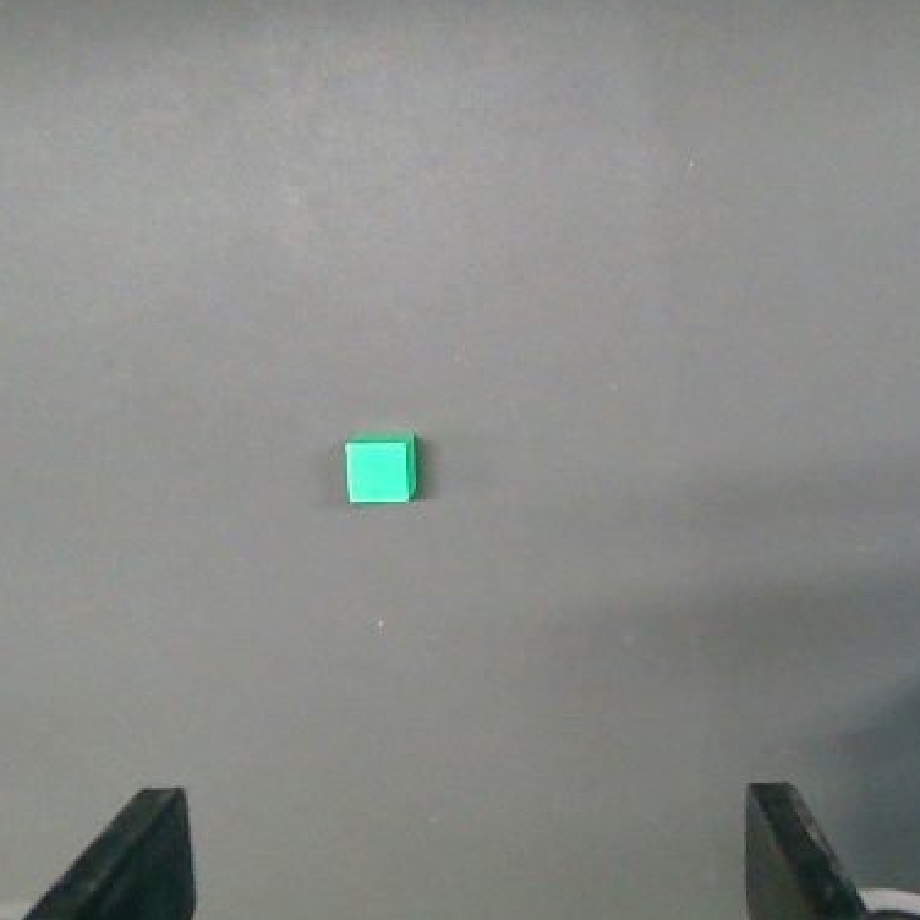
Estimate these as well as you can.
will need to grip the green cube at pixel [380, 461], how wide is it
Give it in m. 0.040 metres.
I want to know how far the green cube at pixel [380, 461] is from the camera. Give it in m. 0.564 metres.
